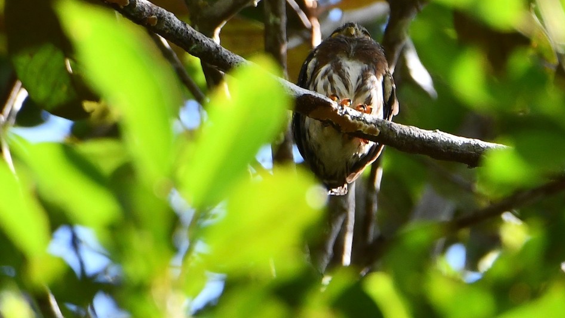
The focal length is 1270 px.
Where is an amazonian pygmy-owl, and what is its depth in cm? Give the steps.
Position in the image: (349, 87)
Edge pixels: (330, 192), (358, 24)
Size in pixels = √((358 - 330)² + (192 - 24)²) = 170 px
Actual size ≈ 11.0 cm
Distance = focal length × actual size / size in pixels = 1270 × 11.0 / 170 = 82.2 cm
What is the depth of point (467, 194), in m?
0.825
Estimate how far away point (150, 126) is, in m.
0.378
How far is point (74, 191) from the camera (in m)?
0.388
